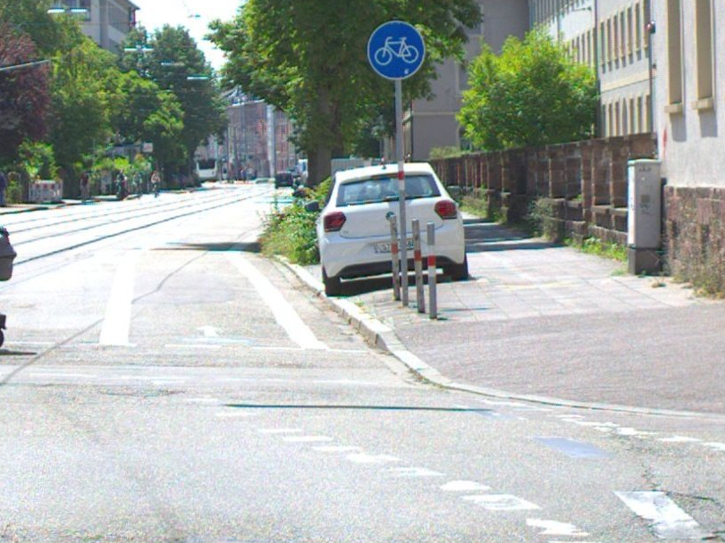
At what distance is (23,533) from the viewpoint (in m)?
12.6

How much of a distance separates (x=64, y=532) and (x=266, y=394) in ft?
27.0

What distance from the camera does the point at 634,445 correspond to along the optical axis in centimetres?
1703

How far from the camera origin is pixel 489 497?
13.9 m

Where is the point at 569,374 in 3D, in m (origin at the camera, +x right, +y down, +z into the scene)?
(1.52, 0.76, 22.62)

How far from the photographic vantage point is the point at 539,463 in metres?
15.6

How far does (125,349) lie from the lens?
25.5 m

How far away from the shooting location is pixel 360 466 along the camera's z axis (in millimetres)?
15420

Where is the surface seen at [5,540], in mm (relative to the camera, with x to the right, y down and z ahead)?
(-1412, 1061, 12135)

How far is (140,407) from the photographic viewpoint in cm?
1950

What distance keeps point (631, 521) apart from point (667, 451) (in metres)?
3.22

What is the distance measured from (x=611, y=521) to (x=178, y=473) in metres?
2.59

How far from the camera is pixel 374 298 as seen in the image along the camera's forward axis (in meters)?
33.7

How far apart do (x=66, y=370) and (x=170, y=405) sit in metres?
3.34

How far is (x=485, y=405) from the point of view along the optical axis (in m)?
20.2

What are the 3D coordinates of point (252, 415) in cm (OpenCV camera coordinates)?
(-68, 89, 1893)
